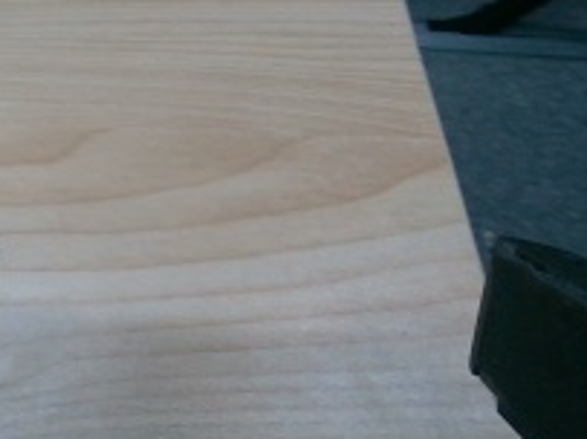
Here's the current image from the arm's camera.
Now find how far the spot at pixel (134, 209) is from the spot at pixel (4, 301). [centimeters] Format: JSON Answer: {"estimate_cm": 3.9}
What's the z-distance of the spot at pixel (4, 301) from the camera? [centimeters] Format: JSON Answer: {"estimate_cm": 12.8}
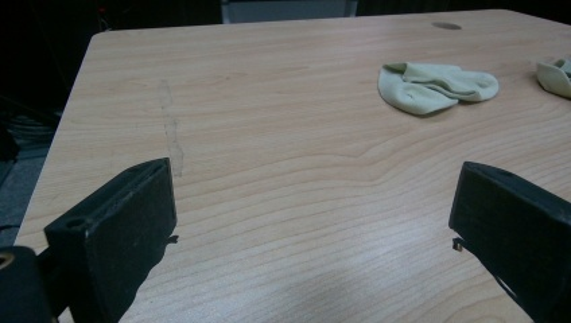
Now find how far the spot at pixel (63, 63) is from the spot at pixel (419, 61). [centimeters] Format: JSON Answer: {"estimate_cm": 131.4}
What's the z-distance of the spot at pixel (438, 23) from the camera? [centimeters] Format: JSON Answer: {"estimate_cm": 52.6}
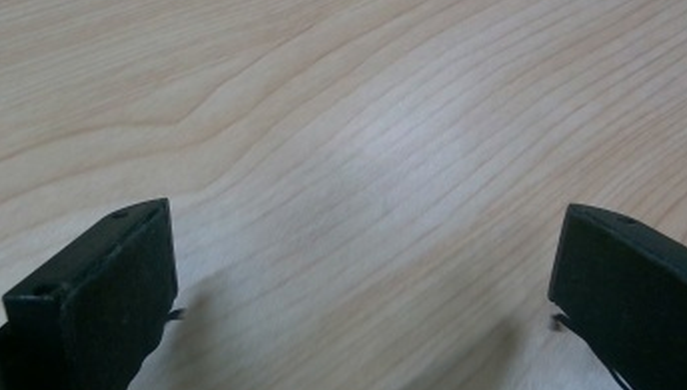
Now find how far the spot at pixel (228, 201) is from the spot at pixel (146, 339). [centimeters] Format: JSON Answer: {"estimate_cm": 4.7}
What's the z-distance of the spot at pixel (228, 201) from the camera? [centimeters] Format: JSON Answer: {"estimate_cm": 11.7}
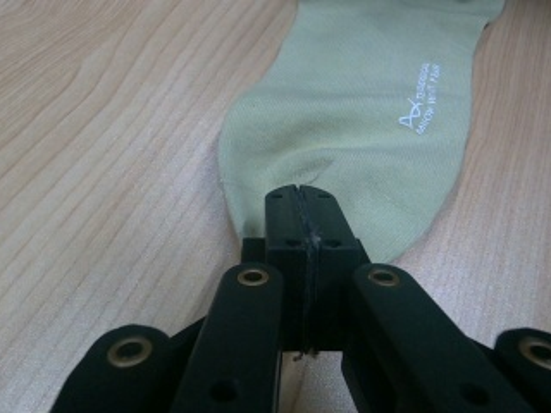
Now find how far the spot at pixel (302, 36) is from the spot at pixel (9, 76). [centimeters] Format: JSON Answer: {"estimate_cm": 12.0}
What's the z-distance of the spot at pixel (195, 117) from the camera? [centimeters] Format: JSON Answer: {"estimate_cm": 13.7}
